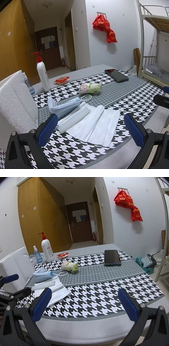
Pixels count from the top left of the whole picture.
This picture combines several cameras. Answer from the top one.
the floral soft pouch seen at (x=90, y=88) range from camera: 29.3cm
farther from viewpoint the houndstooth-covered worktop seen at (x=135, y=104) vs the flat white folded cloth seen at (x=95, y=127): The houndstooth-covered worktop
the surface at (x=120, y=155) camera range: 10.4cm
